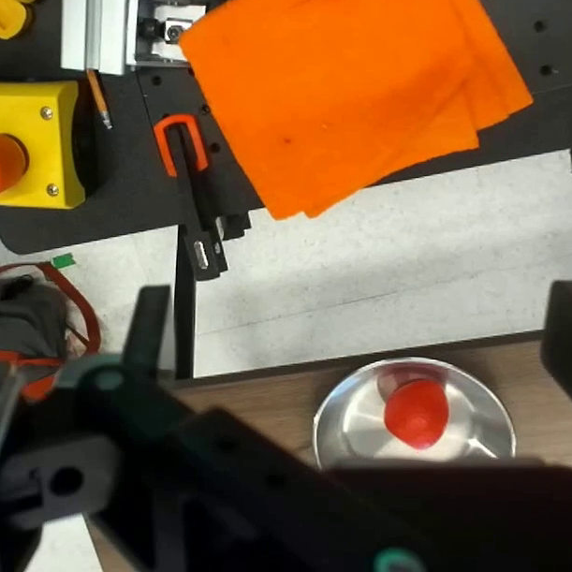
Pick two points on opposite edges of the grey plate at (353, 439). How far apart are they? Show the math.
Physical size ≈ 13.7 cm
Edge pixels: (315, 416), (502, 404)
Apparent size = √((502 − 315)² + (416 − 404)²) = 187 px
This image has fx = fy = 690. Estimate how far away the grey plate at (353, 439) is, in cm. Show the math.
Depth = focal length × physical size / apparent size = 690 × 13.7 / 187 = 50.6 cm
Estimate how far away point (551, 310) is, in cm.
15.9
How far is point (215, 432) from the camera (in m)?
0.093
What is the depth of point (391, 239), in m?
1.149
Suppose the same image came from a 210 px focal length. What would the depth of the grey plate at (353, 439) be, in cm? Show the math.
Depth = focal length × physical size / apparent size = 210 × 13.7 / 187 = 15.4 cm
